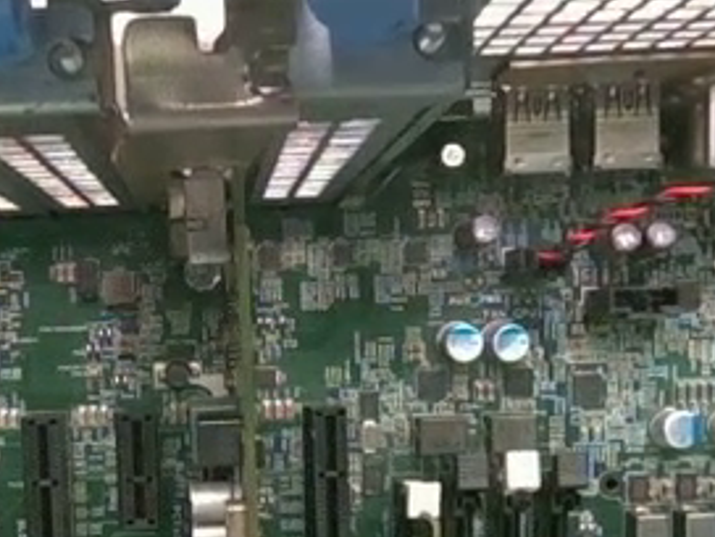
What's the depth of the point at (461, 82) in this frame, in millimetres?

About 124 mm

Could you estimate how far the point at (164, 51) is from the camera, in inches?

About 4.7 in

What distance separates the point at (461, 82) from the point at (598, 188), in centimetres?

About 11.7 cm

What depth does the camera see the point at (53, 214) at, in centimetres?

About 22.1 cm

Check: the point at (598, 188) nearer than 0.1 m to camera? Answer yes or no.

No

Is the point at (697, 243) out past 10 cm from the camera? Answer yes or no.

Yes

